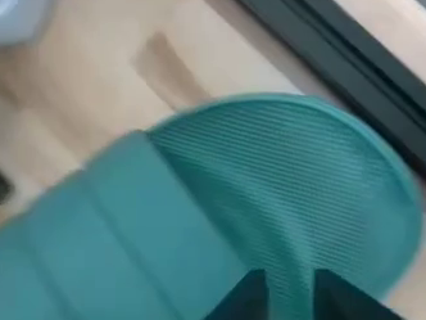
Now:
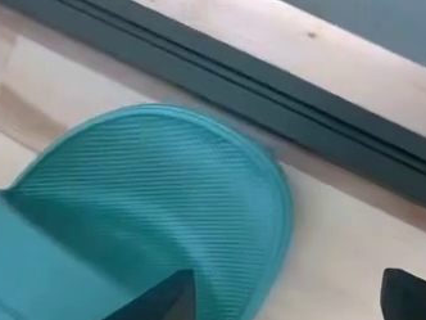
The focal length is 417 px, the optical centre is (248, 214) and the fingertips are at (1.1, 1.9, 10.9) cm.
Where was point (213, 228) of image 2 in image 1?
[328, 235]
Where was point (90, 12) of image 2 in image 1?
out of view
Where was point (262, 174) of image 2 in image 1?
[406, 202]
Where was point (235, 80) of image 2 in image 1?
[397, 102]
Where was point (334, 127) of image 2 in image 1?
out of view
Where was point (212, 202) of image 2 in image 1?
[336, 210]
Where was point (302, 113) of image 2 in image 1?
out of view
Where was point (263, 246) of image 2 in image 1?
[373, 270]
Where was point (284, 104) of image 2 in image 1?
out of view
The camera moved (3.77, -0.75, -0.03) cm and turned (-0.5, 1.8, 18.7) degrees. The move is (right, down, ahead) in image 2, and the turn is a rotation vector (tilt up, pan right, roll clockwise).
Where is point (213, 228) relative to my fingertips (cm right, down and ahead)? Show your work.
Same point in image 1: (328, 235)
Lens distortion: small
Without the rotation = (328, 235) rotated by (0.5, -1.8, -18.7) degrees = (317, 207)
Disparity in x = 317 - 213 = 104 px
Pixels from centre = 317 - 248 = 69 px
Depth = (focal length * move right - pixels from centre * move ahead) / disparity = (417 * 3.77 - 69 * (-0.03)) / 104 = (1572.09 - (-2.07)) / 104 = 1574.16 / 104 = 15.1 cm
Right of the camera = (x - centre x) * depth / focal length = (213 - 248) * 15.1 / 417 = -1.3 cm
Down from the camera = (y - centre y) * depth / focal length = (228 - 214) * 15.1 / 417 = 0.5 cm
From the fingertips = (right, down, depth) - fingertips = (-1.3, 0.5, 15.1) - (1.1, 1.9, 10.9) = (-2.4, -1.4, 4.2) cm
If I closed now, would that point be between the fingertips? no
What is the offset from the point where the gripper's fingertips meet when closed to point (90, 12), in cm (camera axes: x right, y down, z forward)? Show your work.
Same point in image 1: out of view, so can't triangulate
Depth by eye ~ 15.4 cm
Right of the camera = (x - centre x) * depth / focal length = (90 - 248) * 15.4 / 417 = -5.8 cm
Down from the camera = (y - centre y) * depth / focal length = (12 - 214) * 15.4 / 417 = -7.5 cm
From the fingertips = (right, down, depth) - fingertips = (-5.8, -7.5, 15.4) - (1.1, 1.9, 10.9) = (-6.9, -9.4, 4.5) cm
If I closed now, would that point be between the fingertips? no
